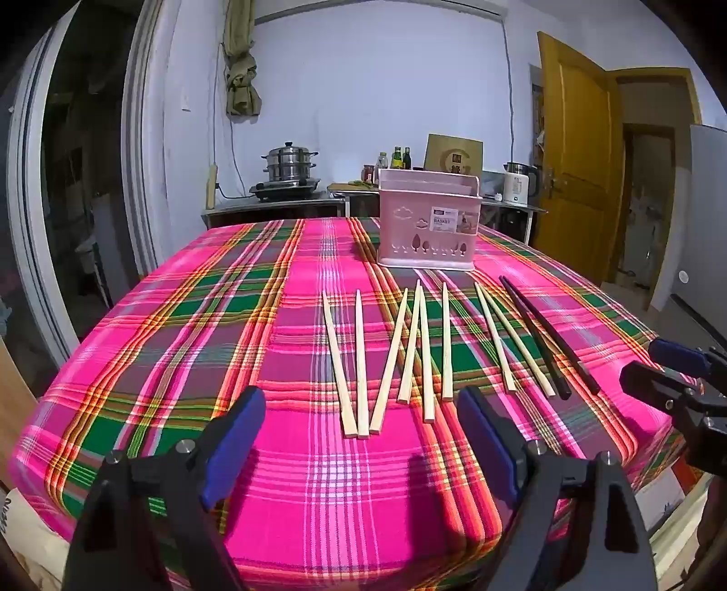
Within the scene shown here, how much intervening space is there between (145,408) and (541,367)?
31.7cm

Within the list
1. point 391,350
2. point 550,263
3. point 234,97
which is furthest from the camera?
point 234,97

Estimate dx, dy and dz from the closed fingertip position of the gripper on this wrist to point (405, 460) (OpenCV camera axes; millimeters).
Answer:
(26, 47, 7)

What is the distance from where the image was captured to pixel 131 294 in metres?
0.321

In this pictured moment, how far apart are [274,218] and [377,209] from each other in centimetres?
60.3

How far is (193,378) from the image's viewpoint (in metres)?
0.187

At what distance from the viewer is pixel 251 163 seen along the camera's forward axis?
151.3 centimetres

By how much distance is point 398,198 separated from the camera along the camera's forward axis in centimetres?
34.6

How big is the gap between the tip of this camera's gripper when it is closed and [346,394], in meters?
0.054

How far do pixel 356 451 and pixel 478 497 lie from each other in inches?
2.87

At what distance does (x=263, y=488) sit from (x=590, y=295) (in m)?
0.473

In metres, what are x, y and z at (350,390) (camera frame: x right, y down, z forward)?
(-0.006, 0.053, 0.185)

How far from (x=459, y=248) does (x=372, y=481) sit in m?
0.334

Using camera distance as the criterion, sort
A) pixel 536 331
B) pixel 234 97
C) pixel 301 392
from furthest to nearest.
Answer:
pixel 234 97 → pixel 536 331 → pixel 301 392

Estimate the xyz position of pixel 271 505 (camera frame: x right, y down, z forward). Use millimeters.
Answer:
(-44, 97, 111)

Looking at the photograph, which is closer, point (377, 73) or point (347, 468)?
point (347, 468)

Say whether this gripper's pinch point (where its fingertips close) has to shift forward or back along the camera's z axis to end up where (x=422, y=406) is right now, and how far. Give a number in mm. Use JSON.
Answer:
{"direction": "forward", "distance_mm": 41}

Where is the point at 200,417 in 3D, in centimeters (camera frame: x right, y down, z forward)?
(-10.6, 7.0, 15.5)

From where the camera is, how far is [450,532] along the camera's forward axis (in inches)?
3.83

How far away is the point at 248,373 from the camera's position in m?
0.197

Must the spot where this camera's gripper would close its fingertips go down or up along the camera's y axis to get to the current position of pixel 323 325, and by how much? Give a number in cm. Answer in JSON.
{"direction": "up", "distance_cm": 2.3}

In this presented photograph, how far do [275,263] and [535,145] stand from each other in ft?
6.607

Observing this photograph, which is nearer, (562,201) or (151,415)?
(151,415)

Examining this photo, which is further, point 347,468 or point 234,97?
point 234,97

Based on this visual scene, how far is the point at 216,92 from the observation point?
101.2 cm

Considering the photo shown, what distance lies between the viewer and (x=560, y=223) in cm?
132.2

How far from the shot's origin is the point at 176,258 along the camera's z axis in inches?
17.94
